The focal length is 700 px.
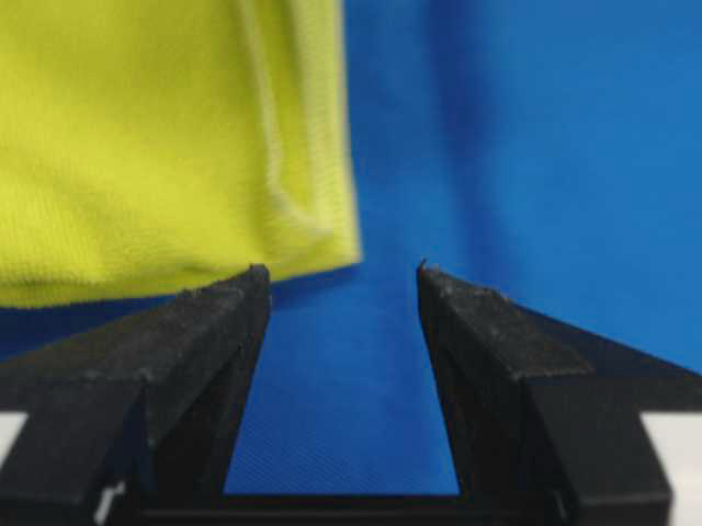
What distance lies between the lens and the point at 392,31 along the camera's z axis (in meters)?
0.249

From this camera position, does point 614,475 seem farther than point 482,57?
No

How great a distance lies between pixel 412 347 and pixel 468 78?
96 millimetres

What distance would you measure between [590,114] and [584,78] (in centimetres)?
1.3

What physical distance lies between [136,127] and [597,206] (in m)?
0.160

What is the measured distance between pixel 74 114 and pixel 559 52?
0.170 metres

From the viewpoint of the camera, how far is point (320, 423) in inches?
9.19

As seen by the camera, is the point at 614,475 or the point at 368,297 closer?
the point at 614,475

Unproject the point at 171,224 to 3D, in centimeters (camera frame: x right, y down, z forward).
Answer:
(-5.5, -1.1, 23.2)

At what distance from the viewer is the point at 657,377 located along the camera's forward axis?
0.082 metres

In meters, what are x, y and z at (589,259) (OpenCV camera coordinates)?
(0.085, 0.000, 0.235)

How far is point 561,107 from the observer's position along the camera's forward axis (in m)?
0.243

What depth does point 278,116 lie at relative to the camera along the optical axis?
236mm

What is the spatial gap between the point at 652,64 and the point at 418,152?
0.291 ft

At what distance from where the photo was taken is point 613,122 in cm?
24.2

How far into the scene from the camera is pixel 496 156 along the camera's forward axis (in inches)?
9.46

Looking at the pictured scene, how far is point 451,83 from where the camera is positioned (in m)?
0.245

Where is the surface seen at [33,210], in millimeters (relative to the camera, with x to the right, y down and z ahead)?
(-99, -16, 227)

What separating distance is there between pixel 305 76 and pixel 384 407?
11.4 centimetres

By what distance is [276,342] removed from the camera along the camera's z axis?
0.238m
